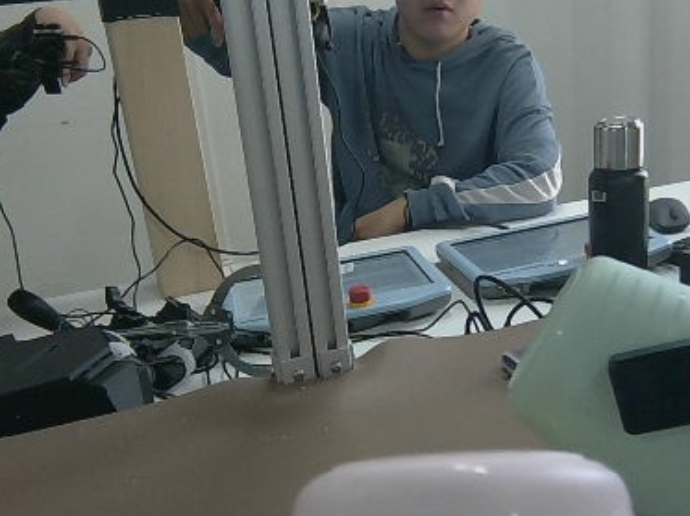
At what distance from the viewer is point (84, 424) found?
0.709 meters

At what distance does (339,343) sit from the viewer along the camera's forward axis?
28.77 inches

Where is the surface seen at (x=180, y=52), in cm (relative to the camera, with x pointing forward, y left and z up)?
(123.6, 22.6, 28.3)

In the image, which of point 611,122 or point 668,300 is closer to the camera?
point 668,300

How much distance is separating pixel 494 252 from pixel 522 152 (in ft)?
1.073

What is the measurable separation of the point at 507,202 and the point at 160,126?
574mm

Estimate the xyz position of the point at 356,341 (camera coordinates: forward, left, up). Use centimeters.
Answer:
(106.5, -1.4, -10.3)

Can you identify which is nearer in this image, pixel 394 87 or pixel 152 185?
pixel 152 185

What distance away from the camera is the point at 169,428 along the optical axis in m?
0.688

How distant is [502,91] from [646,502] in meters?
1.416

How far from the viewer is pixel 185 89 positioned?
49.24 inches

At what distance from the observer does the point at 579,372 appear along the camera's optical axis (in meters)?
0.229

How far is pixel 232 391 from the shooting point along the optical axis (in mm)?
734

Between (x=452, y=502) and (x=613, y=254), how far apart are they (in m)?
0.945

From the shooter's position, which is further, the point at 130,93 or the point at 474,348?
the point at 130,93

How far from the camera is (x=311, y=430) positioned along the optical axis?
65.6cm

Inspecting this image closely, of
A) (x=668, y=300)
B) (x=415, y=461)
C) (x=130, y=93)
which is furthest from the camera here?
(x=130, y=93)

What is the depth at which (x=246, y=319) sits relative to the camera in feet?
3.587

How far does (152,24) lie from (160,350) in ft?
1.532

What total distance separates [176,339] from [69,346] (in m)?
0.208

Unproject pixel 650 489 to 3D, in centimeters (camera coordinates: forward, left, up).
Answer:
(22.0, -8.1, -6.1)

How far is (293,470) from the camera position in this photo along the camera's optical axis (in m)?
0.601

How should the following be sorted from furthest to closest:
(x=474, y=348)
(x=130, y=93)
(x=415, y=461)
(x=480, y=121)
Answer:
1. (x=480, y=121)
2. (x=130, y=93)
3. (x=474, y=348)
4. (x=415, y=461)
